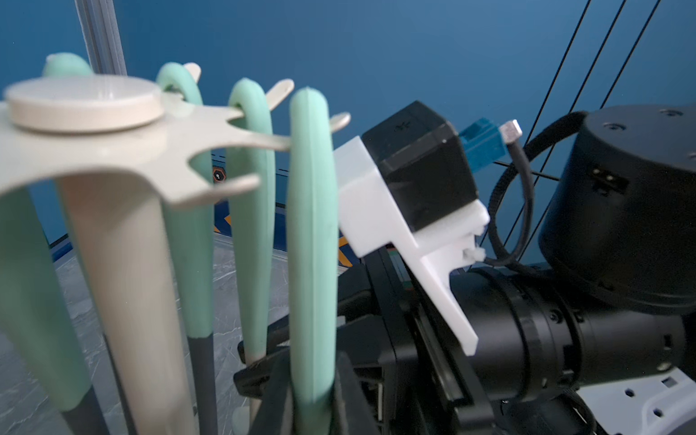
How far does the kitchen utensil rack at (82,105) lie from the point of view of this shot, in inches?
2.1 inches

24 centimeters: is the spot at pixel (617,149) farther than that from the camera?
No

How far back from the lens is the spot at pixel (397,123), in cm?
11.1 centimeters

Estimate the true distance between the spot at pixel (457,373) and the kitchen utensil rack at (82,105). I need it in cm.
14.3 centimeters

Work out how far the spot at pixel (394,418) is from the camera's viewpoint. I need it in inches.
6.0 inches

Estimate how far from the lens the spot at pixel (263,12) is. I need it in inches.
18.1 inches

